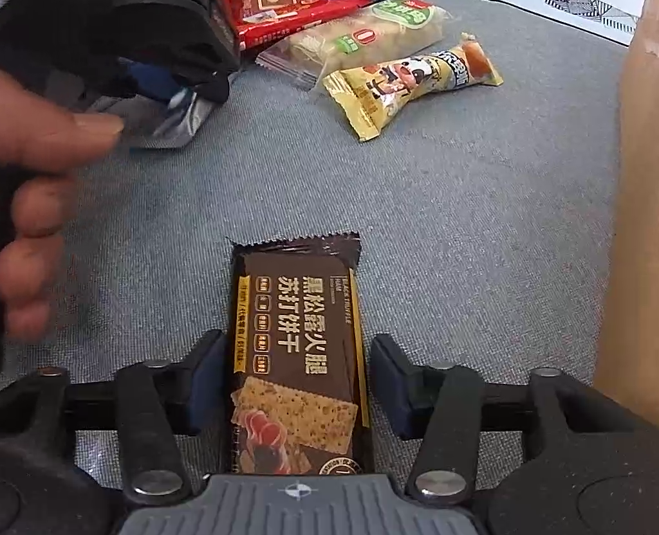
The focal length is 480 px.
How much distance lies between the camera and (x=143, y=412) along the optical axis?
7.6 cm

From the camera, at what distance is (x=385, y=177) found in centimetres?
22.9

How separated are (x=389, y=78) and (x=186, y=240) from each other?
132mm

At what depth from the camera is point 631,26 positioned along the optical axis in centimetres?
33.3

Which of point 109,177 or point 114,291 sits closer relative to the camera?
point 114,291

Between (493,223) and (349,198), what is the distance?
0.222 feet

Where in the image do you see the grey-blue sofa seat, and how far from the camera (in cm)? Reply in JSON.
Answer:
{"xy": [433, 184], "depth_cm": 22.5}

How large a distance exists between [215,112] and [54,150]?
16.2 centimetres

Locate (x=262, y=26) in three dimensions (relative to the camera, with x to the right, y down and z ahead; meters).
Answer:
(-0.039, -0.145, 0.263)

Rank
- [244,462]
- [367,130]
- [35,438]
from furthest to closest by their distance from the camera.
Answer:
[367,130], [244,462], [35,438]

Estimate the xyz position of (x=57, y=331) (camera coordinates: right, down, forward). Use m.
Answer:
(-0.116, 0.029, 0.182)

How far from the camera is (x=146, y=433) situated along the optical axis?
70 mm

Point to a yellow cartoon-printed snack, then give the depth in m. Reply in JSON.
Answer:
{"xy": [407, 82], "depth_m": 0.239}

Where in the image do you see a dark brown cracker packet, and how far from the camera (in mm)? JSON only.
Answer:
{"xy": [295, 352], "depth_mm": 126}

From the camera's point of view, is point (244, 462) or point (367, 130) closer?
point (244, 462)

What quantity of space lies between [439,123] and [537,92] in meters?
0.080

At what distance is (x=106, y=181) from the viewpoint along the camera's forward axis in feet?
0.773

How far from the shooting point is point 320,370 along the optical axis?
0.123m

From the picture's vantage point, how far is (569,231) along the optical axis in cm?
20.6

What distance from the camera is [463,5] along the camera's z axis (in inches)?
13.59
